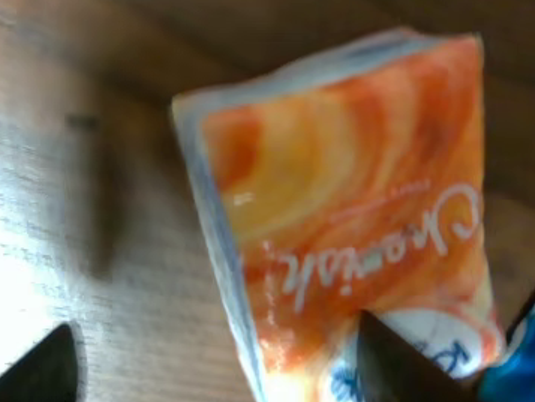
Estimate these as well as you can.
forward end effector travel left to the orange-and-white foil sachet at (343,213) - 0.5 centimeters.
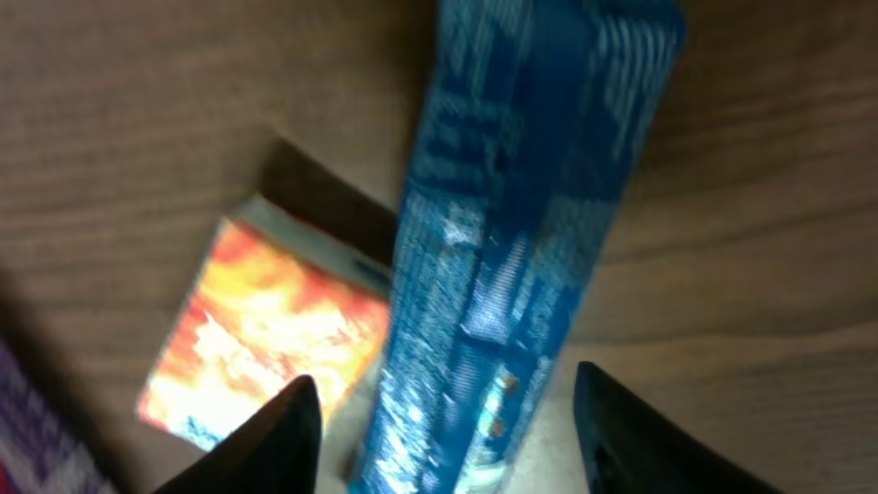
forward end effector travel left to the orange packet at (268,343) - 2.9 centimeters.
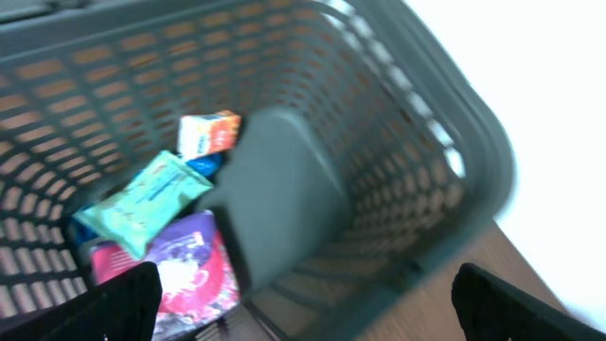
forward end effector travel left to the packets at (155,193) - 23.6 centimeters.
